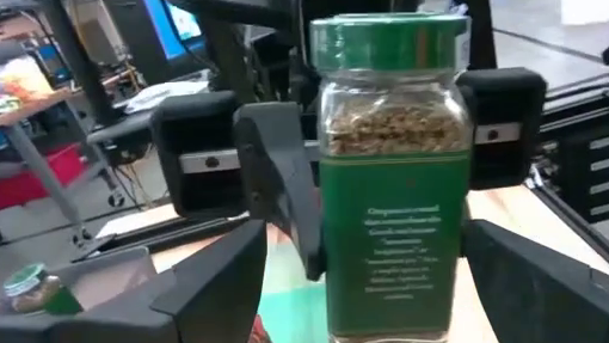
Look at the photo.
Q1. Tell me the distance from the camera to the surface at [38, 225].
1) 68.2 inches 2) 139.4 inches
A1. 2

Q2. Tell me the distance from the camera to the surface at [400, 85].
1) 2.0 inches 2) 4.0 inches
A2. 2

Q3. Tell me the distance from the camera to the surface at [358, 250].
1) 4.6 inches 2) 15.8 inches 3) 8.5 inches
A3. 1

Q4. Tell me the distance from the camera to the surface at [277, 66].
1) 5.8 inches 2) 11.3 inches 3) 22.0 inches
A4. 2

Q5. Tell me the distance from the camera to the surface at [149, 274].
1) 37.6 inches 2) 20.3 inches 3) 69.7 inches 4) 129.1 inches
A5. 2

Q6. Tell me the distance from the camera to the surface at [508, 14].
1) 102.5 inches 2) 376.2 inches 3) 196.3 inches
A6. 3

